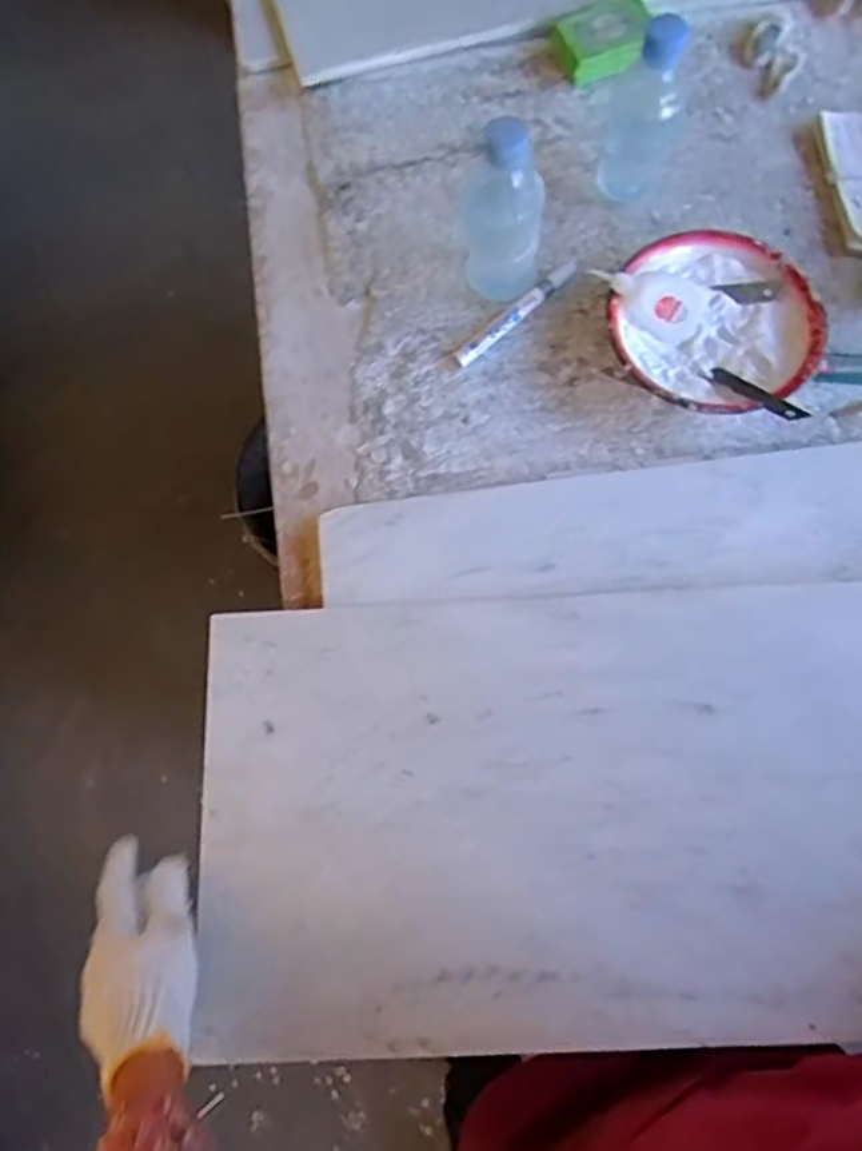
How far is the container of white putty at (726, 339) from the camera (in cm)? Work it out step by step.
Opposite edges: (607, 321), (827, 321)
True size across the line of sight ≈ 18.7 cm
Size in the image = 827 − 607 = 220 px
Focal length ≈ 760 px
Depth = focal length × true size ÷ size in the image = 760 × 18.7 ÷ 220 = 64.6 cm
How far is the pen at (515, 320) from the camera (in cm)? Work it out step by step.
Opposite edges: (457, 363), (576, 262)
True size across the line of sight ≈ 14.0 cm
Size in the image = √((576 − 457)² + (363 − 262)²) = 156 px
Depth = focal length × true size ÷ size in the image = 760 × 14.0 ÷ 156 = 68.2 cm
